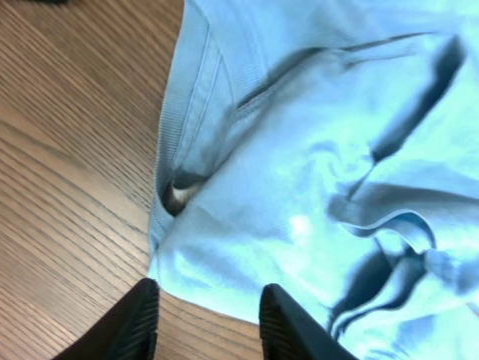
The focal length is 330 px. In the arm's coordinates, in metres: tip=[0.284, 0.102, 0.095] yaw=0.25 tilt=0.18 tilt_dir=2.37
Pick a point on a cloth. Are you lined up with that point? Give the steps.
Cloth: at (337, 99)
Going straight down, the gripper lands at: (226, 186)
Gap right in the image ≈ 0.057 m
Gap up in the image ≈ 0.051 m
Image right, in the arm's axes = (cos(yaw), sin(yaw)) = (cos(0.25), sin(0.25)) = (0.969, 0.247)
Image up, in the arm's axes = (-sin(yaw), cos(yaw)) = (-0.247, 0.969)
Move = gap right × image right + gap up × image up = 0.057 × (0.969, 0.247) + 0.051 × (-0.247, 0.969) = (0.043, 0.063) m
New position = tip + move = (0.284, 0.102) + (0.043, 0.063) = (0.327, 0.165) m
Length of the move = √(0.043² + 0.063²) = 0.076 m
Lined up (within 0.02 m)? 0.076 ≥ 0.02, so no
